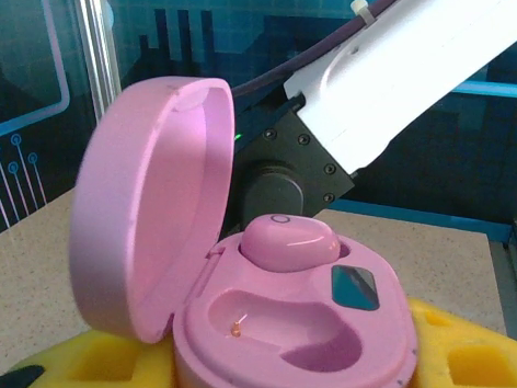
Prompt: If you're looking at the pink earbud at pixel (283, 243) in the image and want to look at the lid next, which way do you shift your gaze, left or right?
Response: Left

Prompt: Using screen coordinates where y increases downward, is the dy needed to move a cursor from the pink earbud at pixel (283, 243) to the lid negative or positive?
Response: Negative

Prompt: Which side of the pink earbud at pixel (283, 243) is the inner side, facing the lid, in the image, left or right?
Response: Left

